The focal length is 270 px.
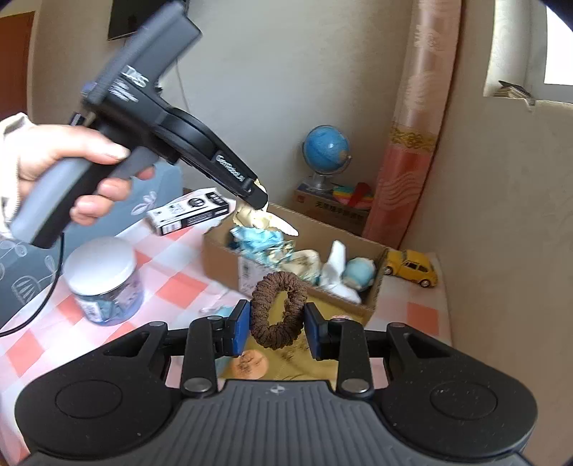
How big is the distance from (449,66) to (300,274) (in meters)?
0.776

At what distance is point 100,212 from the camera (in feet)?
0.507

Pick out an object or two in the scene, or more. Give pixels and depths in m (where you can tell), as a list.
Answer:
- cardboard box (372,305): 0.282 m
- brown scrunchie (279,310)

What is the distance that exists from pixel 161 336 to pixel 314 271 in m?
0.272

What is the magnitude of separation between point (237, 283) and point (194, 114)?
134.9 centimetres

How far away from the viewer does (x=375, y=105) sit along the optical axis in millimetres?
1029

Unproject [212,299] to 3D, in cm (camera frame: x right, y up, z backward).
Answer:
(-8.9, -7.0, -34.2)

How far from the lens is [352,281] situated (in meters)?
0.351

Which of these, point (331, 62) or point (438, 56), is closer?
point (438, 56)

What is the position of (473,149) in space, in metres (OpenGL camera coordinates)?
(0.406, 0.203, -0.422)

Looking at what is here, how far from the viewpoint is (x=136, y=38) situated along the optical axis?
98 mm

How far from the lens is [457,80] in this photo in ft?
1.789

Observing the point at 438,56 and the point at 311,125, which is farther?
the point at 311,125

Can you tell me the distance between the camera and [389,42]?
83.9 cm

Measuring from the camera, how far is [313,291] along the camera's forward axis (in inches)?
11.35

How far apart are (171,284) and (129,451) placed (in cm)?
34.5

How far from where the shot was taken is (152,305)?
1.037 ft

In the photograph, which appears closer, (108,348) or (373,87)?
(108,348)
